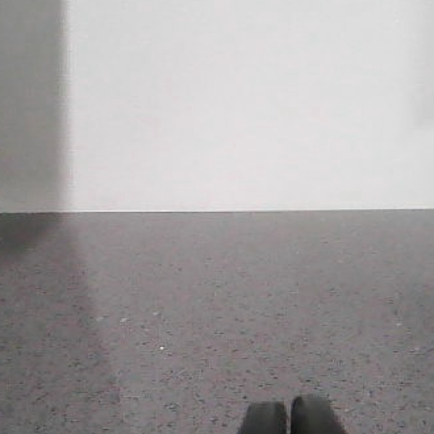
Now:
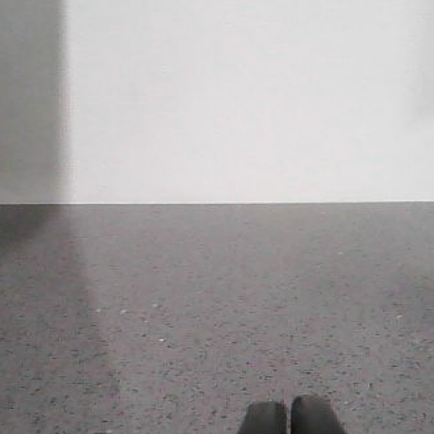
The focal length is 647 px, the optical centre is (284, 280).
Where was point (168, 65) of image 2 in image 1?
[169, 73]
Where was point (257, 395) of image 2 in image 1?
[257, 401]
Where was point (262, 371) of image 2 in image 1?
[262, 379]
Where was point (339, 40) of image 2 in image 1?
[339, 48]
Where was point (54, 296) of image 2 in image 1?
[55, 304]
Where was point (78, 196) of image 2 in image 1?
[78, 204]
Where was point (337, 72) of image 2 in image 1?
[336, 81]
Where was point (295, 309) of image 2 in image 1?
[295, 317]
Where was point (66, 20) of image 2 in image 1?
[67, 29]
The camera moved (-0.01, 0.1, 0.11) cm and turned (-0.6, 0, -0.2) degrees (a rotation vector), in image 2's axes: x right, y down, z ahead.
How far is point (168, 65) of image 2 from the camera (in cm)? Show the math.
In image 1: (169, 73)
Lens distortion: small
Corrected for the turn = (169, 73) rotated by (0.6, 0, 0.2) degrees = (169, 65)
Shift in x = 169 - 168 = 1 px, too small to triangulate
Estimated depth: about 62.5 cm
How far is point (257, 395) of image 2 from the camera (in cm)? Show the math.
In image 1: (257, 401)
Lens distortion: small
Corrected for the turn = (257, 401) rotated by (0.6, 0, 0.2) degrees = (257, 394)
Shift in y = 394 - 395 = -1 px, too small to triangulate
Estimated depth: about 32.1 cm
